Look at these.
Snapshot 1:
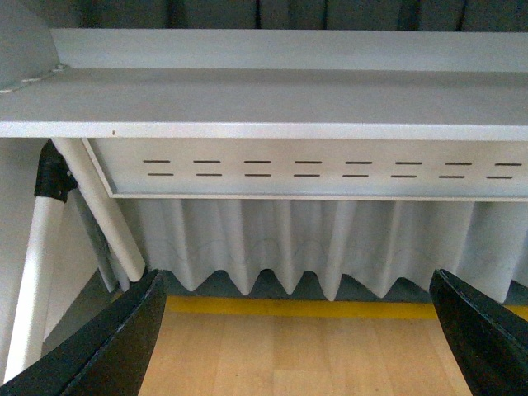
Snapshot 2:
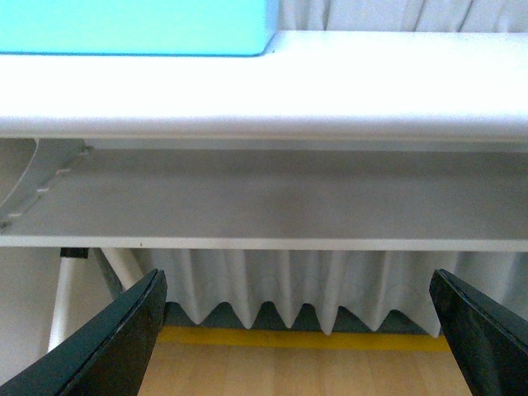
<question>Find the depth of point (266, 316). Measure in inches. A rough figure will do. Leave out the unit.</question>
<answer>34</answer>
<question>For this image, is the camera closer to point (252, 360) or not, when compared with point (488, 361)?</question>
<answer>No</answer>
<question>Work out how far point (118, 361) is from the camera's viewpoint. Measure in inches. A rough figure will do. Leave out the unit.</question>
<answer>3</answer>
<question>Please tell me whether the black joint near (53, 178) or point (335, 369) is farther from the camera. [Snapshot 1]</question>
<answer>point (335, 369)</answer>
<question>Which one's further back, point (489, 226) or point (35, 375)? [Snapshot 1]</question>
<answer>point (489, 226)</answer>
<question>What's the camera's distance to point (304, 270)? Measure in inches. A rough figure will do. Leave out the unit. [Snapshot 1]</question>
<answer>30</answer>
